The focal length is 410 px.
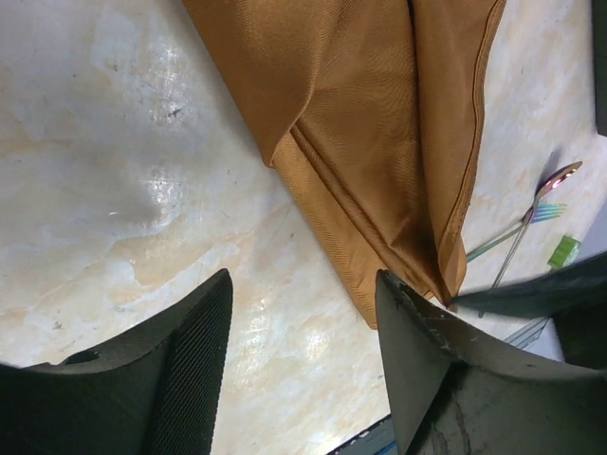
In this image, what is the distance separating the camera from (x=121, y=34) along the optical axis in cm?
12.2

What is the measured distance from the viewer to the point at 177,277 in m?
0.18

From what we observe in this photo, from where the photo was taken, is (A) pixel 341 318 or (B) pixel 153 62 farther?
(A) pixel 341 318

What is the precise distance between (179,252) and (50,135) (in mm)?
67

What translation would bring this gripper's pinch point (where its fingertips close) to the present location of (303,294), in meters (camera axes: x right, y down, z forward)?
(0.000, 0.020, 0.094)

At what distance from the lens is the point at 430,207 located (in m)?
0.24

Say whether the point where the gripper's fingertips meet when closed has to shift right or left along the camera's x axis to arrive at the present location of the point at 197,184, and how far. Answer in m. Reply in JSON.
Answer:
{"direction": "left", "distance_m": 0.042}

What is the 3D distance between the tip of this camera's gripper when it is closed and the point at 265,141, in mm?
58

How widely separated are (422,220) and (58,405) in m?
0.23

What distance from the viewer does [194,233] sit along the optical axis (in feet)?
0.57

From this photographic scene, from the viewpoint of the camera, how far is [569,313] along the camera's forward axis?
221 millimetres

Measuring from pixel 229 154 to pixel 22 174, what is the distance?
0.07m

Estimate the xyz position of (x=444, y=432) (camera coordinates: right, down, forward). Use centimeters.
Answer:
(2.7, 3.9, 7.8)

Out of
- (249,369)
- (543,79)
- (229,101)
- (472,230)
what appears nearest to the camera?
(229,101)

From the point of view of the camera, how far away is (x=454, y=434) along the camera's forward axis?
0.238ft

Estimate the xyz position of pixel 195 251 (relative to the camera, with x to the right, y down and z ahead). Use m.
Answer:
(-0.046, 0.010, 0.177)

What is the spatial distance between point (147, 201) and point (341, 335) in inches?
7.44

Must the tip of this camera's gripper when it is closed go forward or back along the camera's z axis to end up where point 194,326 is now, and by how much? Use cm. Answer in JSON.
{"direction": "back", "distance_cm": 5.1}

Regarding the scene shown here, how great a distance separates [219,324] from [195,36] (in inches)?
3.73

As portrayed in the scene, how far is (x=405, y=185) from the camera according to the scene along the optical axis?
0.776 ft

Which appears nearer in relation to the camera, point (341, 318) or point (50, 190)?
point (50, 190)

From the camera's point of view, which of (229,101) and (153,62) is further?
(229,101)

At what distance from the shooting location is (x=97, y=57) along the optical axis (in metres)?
0.12

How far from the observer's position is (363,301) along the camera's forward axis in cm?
27.9

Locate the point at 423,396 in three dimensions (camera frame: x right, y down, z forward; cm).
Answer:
(2.7, 3.8, 9.0)

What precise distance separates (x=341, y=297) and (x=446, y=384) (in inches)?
7.76

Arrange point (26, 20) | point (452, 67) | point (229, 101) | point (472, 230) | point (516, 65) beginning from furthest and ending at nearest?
point (472, 230) → point (516, 65) → point (452, 67) → point (229, 101) → point (26, 20)
